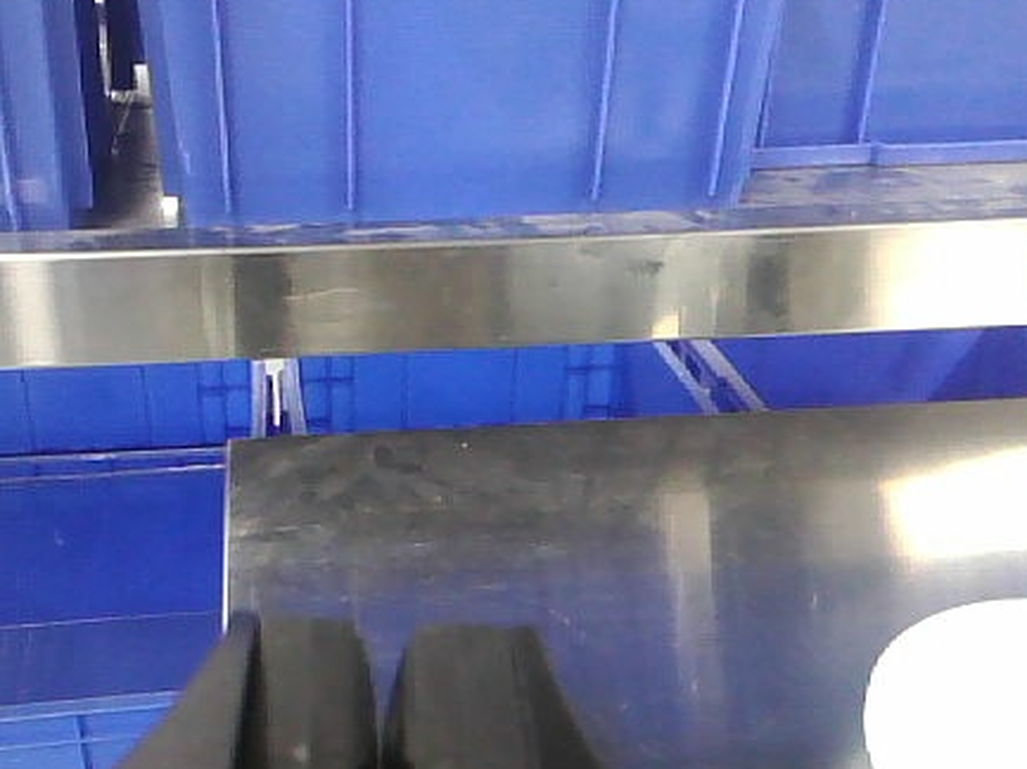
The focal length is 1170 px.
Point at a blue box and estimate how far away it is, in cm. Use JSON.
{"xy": [373, 74], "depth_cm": 60.1}
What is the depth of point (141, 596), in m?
1.173
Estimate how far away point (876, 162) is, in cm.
73.5
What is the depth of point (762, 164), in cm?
73.1
